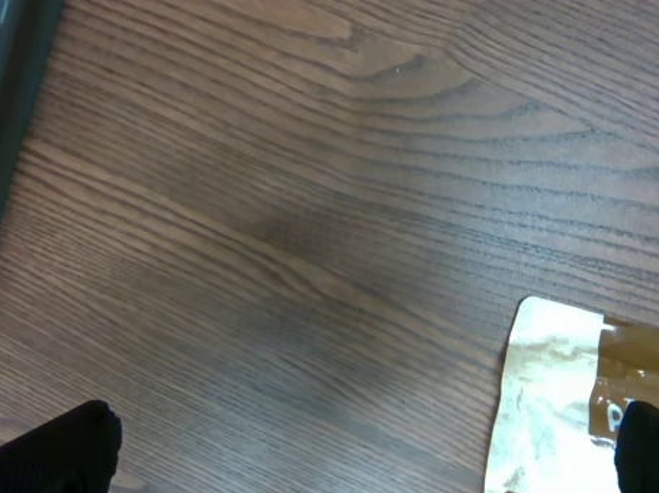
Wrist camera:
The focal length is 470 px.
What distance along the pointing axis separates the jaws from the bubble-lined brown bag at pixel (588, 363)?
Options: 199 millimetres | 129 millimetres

129 millimetres

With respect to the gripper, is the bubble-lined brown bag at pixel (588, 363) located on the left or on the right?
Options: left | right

right

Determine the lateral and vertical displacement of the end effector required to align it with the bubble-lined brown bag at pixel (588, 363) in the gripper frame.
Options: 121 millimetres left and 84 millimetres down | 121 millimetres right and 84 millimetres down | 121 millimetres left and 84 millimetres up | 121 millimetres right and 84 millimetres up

121 millimetres right and 84 millimetres down

